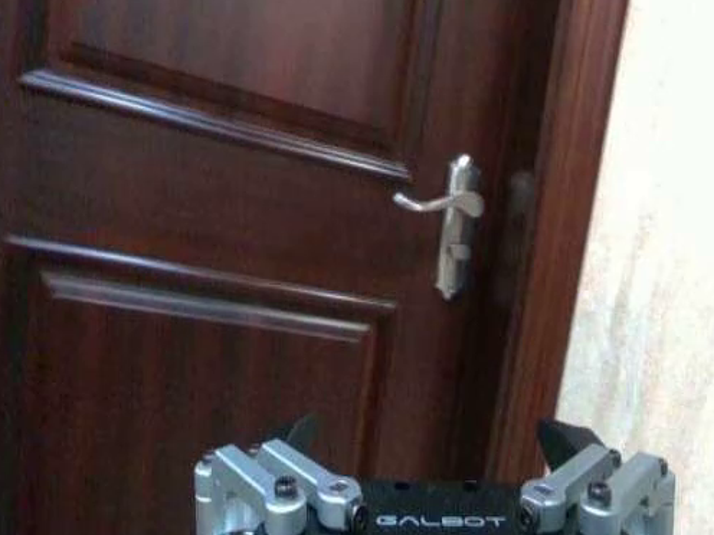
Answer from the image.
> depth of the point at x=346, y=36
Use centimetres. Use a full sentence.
The range from the camera to the point at x=346, y=36 is 56.5 centimetres.
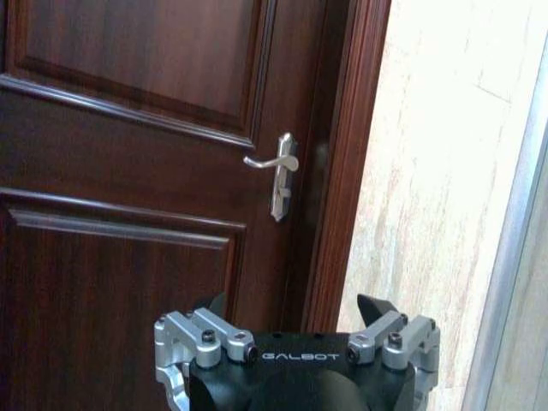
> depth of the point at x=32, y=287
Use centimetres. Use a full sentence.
The range from the camera to the point at x=32, y=287 is 47.9 centimetres.
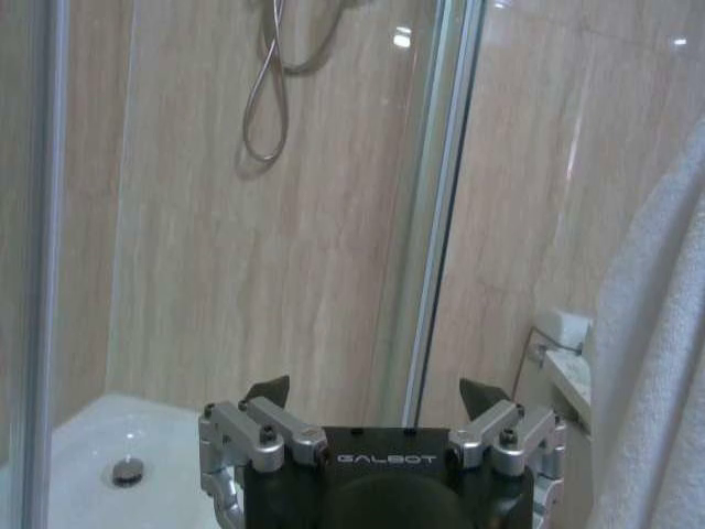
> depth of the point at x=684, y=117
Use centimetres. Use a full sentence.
The range from the camera to the point at x=684, y=117 is 103.5 centimetres.
